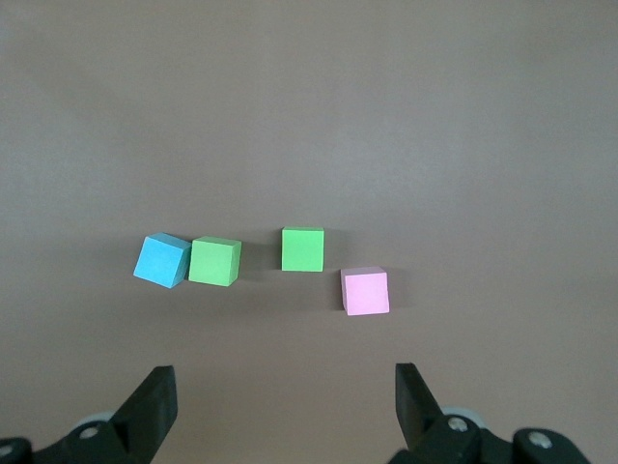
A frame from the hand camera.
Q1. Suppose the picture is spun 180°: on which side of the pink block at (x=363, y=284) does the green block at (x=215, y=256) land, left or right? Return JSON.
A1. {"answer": "right"}

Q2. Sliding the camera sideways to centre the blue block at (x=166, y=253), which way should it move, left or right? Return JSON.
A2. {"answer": "left"}

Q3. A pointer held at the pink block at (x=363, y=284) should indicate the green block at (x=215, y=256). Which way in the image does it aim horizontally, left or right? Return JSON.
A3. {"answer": "left"}

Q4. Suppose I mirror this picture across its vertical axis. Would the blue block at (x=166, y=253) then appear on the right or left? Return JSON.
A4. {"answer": "right"}

